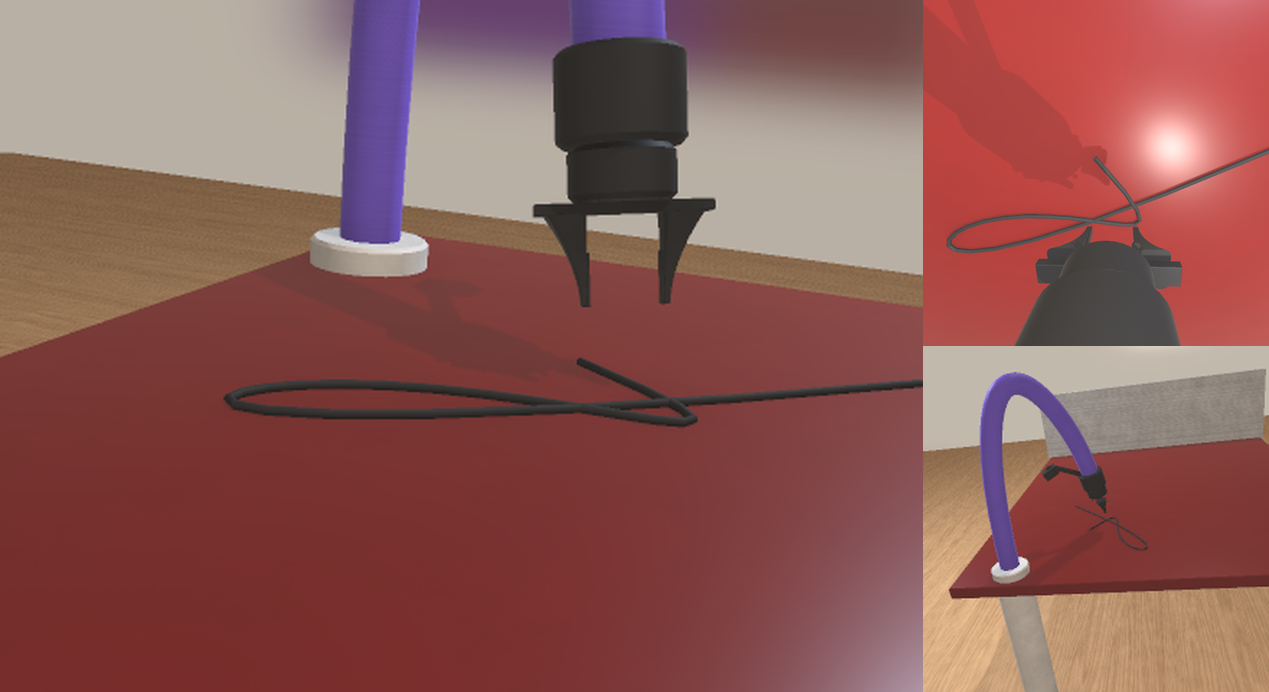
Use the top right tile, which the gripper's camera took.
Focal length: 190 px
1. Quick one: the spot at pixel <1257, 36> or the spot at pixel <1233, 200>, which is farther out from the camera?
the spot at pixel <1233, 200>
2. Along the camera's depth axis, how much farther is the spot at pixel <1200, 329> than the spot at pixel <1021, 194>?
roughly 14.2 cm
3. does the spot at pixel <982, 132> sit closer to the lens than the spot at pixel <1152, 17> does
no
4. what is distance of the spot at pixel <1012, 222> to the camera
roughly 22.7 cm
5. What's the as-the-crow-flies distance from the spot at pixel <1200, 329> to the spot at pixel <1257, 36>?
roughly 47.2 cm
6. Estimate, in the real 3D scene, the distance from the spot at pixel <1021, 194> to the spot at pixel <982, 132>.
roughly 6.9 cm
